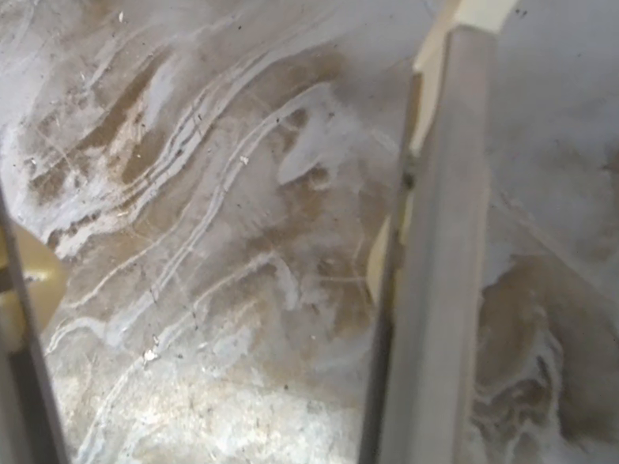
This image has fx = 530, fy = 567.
Query: What is the depth value of pixel <282, 239>? Answer in a sentence.
Result: That's 16.0 centimeters.
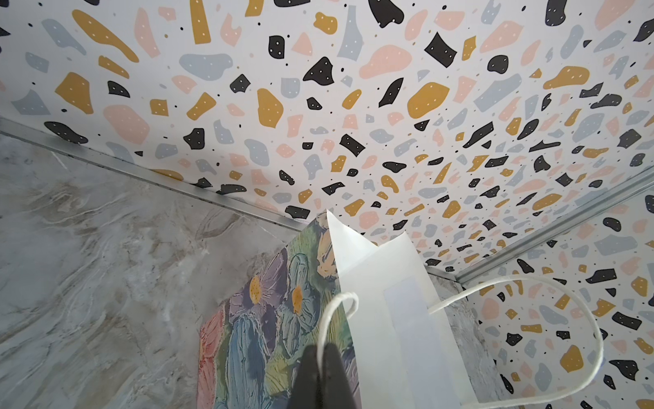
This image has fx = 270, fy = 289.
Query: What is the depth value of pixel <623, 144>? Answer in a sentence.
Result: That's 61.8 centimeters.
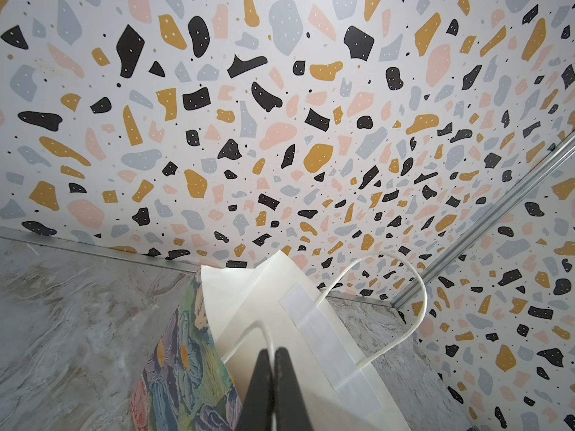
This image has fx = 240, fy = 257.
Query: What is the depth value of pixel <458, 264>? Answer in a sentence.
Result: That's 84.8 centimeters.
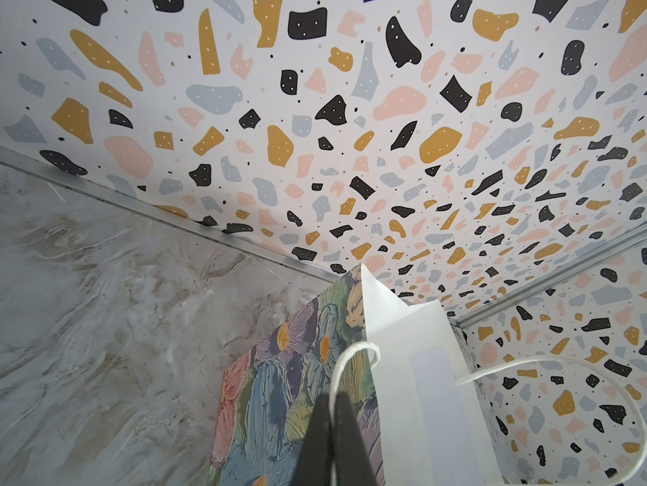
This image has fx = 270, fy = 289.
Query: What is the depth value of pixel <578, 184>? Answer in a sentence.
Result: That's 54.5 centimeters.
